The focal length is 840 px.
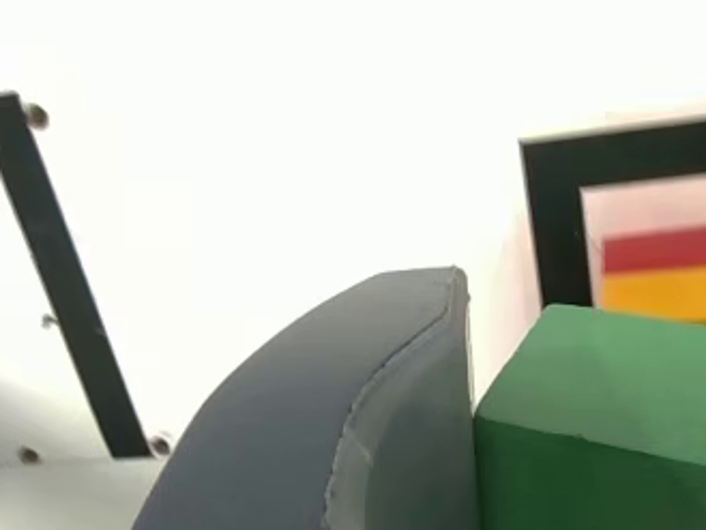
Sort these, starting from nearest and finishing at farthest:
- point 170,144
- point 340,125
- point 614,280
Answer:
point 614,280, point 340,125, point 170,144

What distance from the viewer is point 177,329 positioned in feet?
1.08

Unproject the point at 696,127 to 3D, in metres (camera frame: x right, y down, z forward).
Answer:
(0.106, -0.043, 0.252)

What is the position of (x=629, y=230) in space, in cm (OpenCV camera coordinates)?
(9.1, -1.1, 26.8)

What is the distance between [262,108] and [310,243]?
48mm

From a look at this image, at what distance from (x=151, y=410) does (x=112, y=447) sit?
28 mm

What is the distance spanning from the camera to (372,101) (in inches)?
11.00

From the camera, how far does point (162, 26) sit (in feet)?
0.96

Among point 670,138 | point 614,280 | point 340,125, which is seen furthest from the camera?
point 340,125

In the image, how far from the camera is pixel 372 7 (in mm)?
270

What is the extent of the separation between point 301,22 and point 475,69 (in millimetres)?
57

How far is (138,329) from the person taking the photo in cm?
33.5

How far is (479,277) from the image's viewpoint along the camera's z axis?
288mm

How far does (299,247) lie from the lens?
0.30m

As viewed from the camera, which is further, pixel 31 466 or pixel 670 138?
pixel 31 466

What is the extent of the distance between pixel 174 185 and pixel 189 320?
0.171ft

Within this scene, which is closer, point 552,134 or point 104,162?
point 552,134

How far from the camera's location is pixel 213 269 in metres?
0.32

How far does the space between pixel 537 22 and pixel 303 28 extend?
74mm

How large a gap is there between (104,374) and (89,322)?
22 mm

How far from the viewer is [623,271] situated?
239mm

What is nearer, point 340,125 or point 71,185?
point 340,125

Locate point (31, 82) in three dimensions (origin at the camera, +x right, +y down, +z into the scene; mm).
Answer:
(-110, -62, 312)
